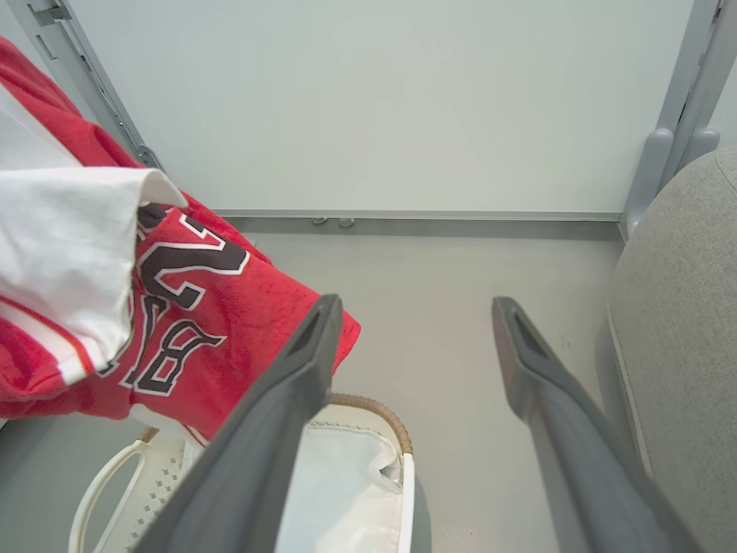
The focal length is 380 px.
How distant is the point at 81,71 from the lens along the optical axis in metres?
0.669

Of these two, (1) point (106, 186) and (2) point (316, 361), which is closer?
(2) point (316, 361)

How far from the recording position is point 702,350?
0.257 metres

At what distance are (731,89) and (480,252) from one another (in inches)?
17.86

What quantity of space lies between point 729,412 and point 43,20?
96.0 cm

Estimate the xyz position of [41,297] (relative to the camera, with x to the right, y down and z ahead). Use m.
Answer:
(-0.130, 0.008, 0.157)

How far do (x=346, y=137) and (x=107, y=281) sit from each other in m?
0.580

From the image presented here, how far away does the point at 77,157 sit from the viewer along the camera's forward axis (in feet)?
0.596

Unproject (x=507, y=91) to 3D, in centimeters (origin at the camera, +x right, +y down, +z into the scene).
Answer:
(21.5, -28.7, 56.2)

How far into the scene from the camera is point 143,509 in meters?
0.399

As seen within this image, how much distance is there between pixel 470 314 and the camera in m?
0.638

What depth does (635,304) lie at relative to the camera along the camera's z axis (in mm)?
374

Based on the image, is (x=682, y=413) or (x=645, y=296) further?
(x=645, y=296)

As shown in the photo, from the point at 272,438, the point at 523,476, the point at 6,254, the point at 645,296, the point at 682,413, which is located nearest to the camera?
the point at 272,438

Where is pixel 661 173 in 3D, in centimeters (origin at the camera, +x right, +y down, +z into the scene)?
(47.8, -16.8, 56.5)

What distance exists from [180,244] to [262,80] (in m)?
0.578

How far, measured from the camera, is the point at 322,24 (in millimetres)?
566

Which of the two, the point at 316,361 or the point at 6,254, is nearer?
the point at 316,361

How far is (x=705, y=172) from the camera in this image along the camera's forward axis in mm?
315

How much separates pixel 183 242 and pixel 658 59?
0.644 m

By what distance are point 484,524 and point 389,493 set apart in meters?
0.118

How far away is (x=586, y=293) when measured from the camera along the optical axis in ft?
2.041

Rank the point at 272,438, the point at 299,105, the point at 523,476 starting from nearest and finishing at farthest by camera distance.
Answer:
1. the point at 272,438
2. the point at 523,476
3. the point at 299,105
